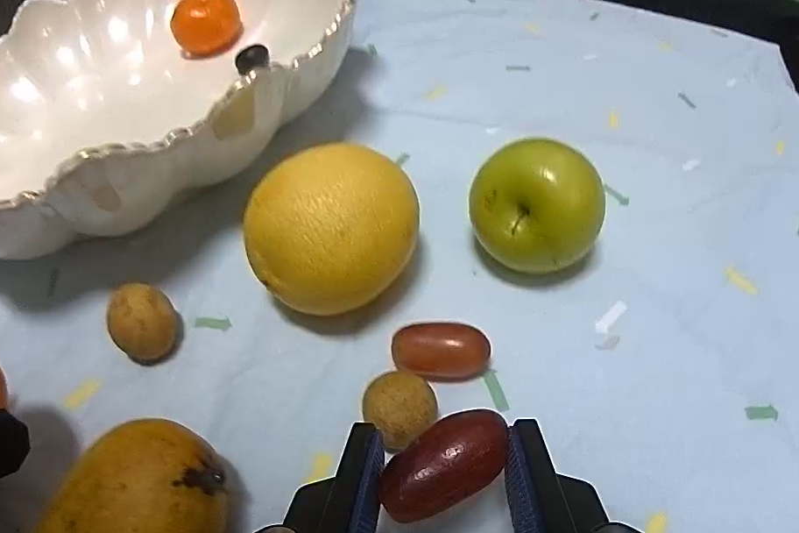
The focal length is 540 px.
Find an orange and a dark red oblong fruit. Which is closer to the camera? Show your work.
Orange: at (208, 17), depth ≈ 27.8 cm
Dark red oblong fruit: at (461, 452), depth ≈ 11.2 cm
Comparison: 11.2 < 27.8
Answer: dark red oblong fruit
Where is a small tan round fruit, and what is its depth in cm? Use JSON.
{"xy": [139, 310], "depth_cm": 16.0}
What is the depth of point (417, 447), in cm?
11.7
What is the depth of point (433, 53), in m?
0.30
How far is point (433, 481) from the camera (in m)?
0.11
